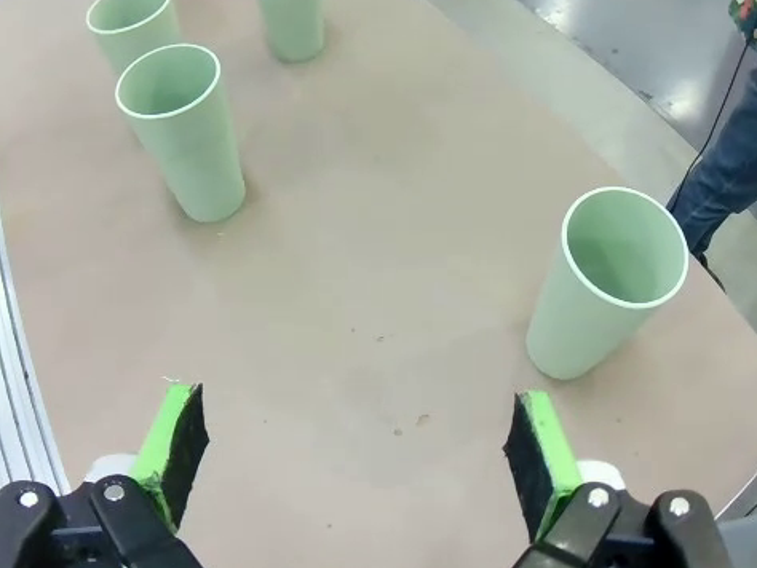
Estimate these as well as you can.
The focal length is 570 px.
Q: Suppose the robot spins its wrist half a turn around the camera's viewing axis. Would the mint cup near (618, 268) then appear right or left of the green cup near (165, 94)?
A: left
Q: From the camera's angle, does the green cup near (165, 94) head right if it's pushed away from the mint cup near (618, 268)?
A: no
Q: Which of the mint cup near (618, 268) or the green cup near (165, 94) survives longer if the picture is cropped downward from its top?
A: the mint cup
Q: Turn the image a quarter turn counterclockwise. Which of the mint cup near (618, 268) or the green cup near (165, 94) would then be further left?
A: the green cup
